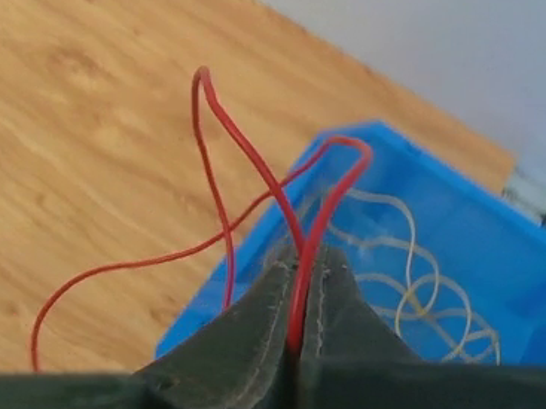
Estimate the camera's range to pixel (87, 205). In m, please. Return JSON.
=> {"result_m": 0.495}
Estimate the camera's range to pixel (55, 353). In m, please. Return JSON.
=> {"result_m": 0.453}
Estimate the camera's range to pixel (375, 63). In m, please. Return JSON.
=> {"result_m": 0.565}
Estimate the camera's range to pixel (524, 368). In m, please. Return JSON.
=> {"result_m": 0.033}
